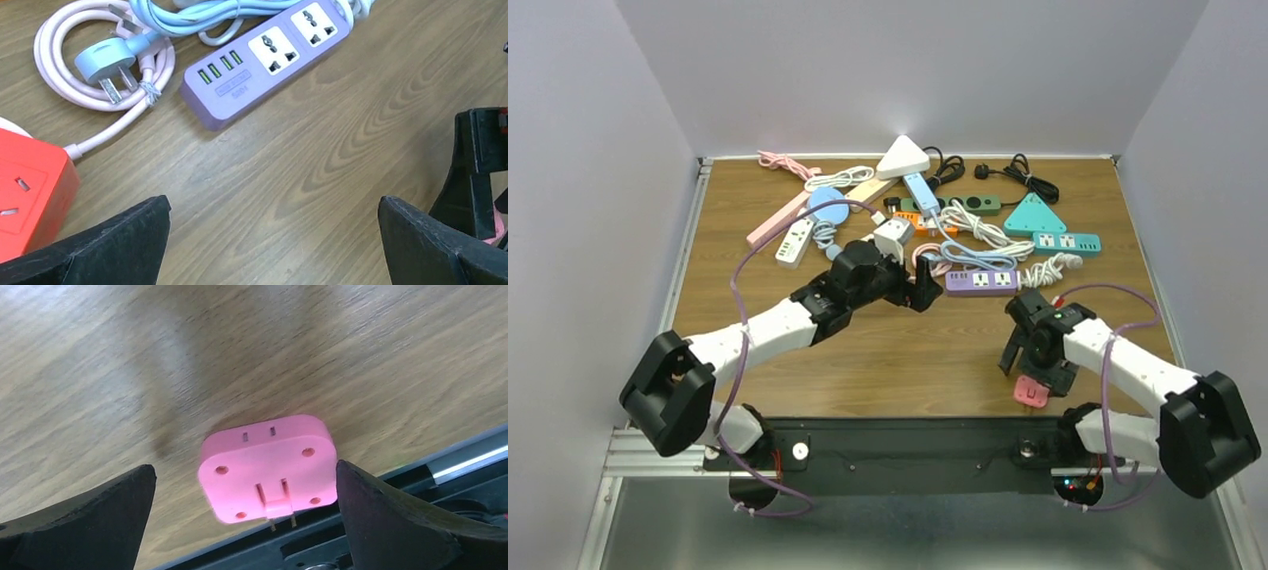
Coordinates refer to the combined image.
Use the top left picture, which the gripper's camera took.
side-to-side offset of the purple power strip near column 267, row 58 from fingertips
Give it in cm. A rough figure will do. Number only. Positive means left.
1
What's the left-right separation from the fingertips to the red socket block near column 12, row 200 (cm)? A rough figure will do. Number only. Count left as positive.
12
Tell me whether the light blue plug near column 104, row 77 is left or right of the end effector.
left
how far ahead along the gripper direction is the purple power strip near column 267, row 58
Give it in cm. A rough figure will do. Number only.
18
